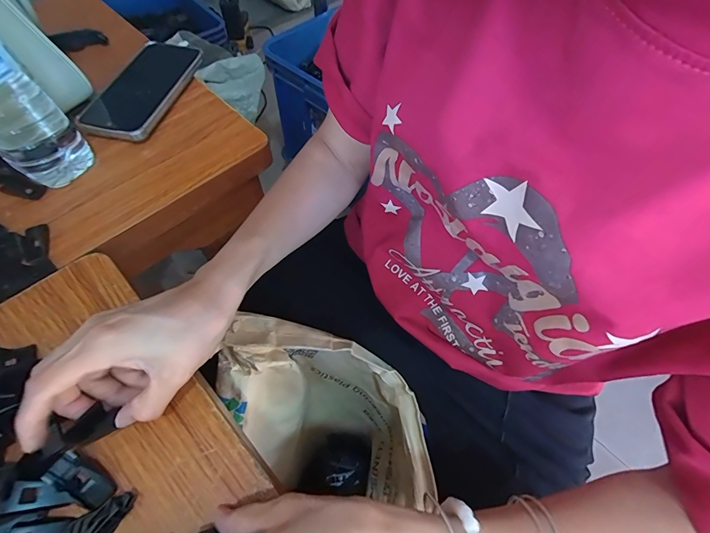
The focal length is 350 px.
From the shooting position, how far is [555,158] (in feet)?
0.545

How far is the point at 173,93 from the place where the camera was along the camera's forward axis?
417mm

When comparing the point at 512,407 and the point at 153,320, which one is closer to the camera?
the point at 153,320

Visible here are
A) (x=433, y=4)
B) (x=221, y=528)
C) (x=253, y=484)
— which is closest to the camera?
(x=433, y=4)

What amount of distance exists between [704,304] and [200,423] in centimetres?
30.1

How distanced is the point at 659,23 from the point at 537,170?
68 mm

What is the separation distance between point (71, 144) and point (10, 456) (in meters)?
0.279

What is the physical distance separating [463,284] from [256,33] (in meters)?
1.588

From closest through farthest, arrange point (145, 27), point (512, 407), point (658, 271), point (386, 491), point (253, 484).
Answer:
1. point (658, 271)
2. point (253, 484)
3. point (512, 407)
4. point (386, 491)
5. point (145, 27)

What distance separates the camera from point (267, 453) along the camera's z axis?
448mm

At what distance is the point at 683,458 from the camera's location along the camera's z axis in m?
0.198

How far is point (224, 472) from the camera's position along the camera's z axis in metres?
0.240

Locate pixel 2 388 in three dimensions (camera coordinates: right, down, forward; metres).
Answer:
(-0.243, 0.084, 0.242)

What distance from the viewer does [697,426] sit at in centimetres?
19.0

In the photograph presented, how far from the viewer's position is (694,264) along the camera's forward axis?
0.152 meters

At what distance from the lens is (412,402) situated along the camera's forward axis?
0.407m

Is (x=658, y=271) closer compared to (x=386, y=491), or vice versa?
(x=658, y=271)

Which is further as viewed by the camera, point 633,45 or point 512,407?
point 512,407

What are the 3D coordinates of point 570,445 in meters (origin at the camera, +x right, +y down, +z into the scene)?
(0.219, 0.182, 0.356)

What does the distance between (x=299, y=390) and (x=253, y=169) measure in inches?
11.15

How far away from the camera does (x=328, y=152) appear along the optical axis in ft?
1.115

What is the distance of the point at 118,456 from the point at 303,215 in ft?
0.742

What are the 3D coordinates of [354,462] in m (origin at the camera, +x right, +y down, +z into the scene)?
(-0.001, 0.339, 0.607)
